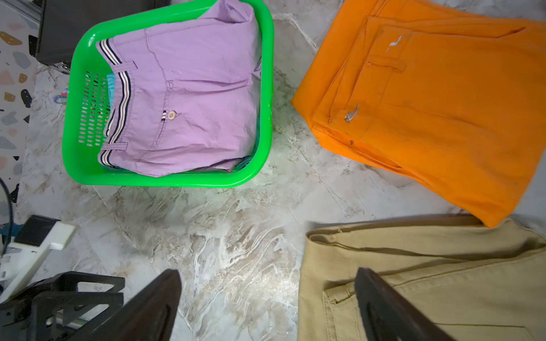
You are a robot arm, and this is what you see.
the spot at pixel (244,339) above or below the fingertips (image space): Below.
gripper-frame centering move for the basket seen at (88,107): Left by 330 mm and up by 28 mm.
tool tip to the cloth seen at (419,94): 314 mm.
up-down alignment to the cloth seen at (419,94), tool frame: Up by 56 mm.
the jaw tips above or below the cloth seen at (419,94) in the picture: Below.
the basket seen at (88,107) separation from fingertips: 441 mm.
